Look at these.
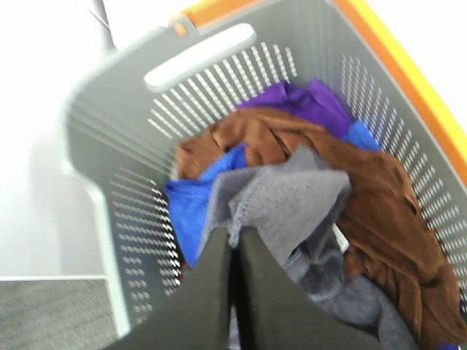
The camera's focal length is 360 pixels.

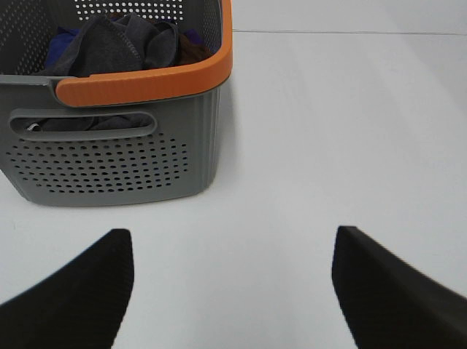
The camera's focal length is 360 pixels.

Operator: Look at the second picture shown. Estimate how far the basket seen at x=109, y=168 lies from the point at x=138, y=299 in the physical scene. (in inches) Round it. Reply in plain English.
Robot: 5 in
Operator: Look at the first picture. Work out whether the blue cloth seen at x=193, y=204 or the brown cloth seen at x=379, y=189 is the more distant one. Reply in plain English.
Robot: It's the blue cloth.
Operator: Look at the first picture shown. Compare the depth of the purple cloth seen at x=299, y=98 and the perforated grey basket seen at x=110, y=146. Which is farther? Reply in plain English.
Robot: The purple cloth is more distant.
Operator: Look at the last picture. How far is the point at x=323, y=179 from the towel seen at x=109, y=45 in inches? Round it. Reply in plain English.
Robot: It's about 12 in.
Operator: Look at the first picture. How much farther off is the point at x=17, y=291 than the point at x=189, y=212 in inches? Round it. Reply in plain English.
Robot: The point at x=17, y=291 is 39 in farther back.
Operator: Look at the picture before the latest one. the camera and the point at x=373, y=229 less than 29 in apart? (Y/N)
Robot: Y
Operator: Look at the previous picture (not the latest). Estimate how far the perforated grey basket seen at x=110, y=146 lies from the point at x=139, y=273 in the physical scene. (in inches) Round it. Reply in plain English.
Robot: That's roughly 5 in.
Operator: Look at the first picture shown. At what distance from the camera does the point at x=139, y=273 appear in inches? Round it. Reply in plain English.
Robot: Maybe 13 in.
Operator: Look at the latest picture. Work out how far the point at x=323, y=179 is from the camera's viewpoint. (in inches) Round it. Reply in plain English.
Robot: Approximately 18 in.
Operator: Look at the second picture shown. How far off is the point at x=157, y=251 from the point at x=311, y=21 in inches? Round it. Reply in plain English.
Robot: Approximately 23 in.
